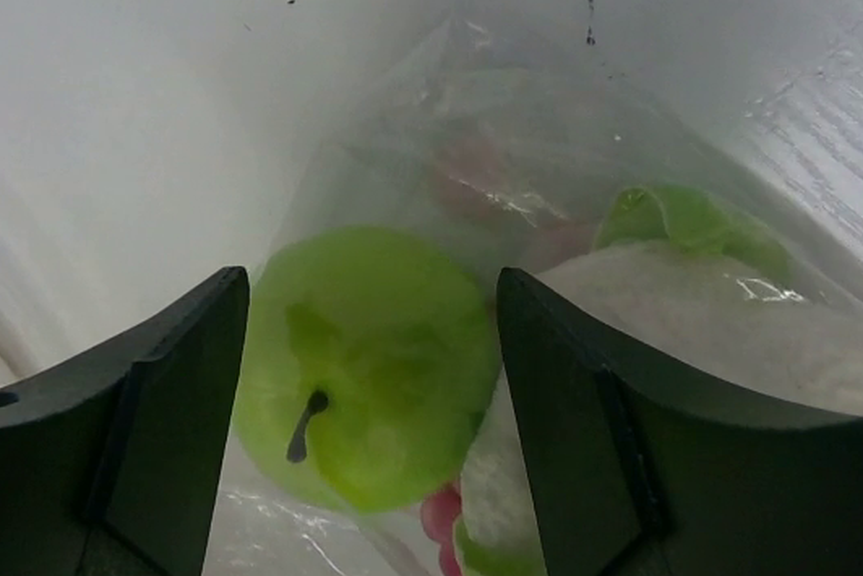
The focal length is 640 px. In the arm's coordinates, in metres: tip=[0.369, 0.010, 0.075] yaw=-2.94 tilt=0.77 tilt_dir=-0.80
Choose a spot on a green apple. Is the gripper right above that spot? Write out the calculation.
Green apple: pixel (373, 364)
Where the gripper would land: (428, 244)
Gap right in the picture ~ -0.003 m
Gap up in the picture ~ -0.025 m
Picture right, in the arm's axes = (cos(yaw), sin(yaw)) = (cos(-2.94), sin(-2.94)) = (-0.980, -0.200)
Picture up, in the arm's axes = (-sin(yaw), cos(yaw)) = (0.200, -0.980)
Move = gap right * picture right + gap up * picture up = -0.003 * (-0.980, -0.200) + (-0.025) * (0.200, -0.980) = (-0.002, 0.025) m
Goal = tip + move = (0.369, 0.010) + (-0.002, 0.025) = (0.367, 0.035) m
Length of the move = sqrt((-0.002)**2 + 0.025**2) = 0.025 m
Lined up (within 0.02 m)? 0.025 >= 0.02, so no
